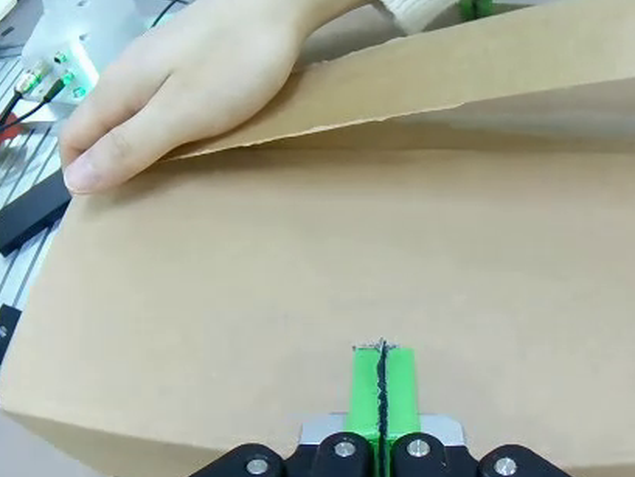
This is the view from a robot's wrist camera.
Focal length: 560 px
What distance is pixel <128, 159> from the camera at? Measure in cm. Answer: 21.8
What distance is pixel <432, 392> from the camera at? Measure in cm. Answer: 16.3
What distance is pixel <319, 353> from the camera at? Measure in cm. Answer: 17.7
